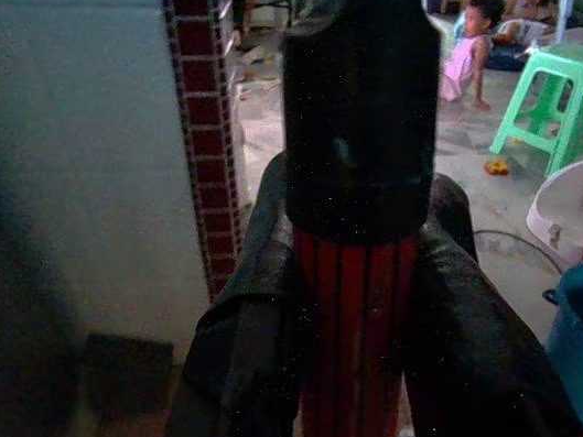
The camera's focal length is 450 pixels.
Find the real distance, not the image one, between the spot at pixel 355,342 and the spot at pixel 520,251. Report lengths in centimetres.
Around 140.8 cm.
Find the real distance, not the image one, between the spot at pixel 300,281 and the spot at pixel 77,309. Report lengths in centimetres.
Around 96.2 cm.
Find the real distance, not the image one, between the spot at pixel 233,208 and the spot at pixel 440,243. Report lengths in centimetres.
Around 69.3 cm.
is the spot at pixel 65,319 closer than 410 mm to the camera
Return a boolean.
False
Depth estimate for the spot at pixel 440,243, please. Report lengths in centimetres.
Around 7.1 cm.
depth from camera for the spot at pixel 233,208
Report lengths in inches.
Around 29.7 in.
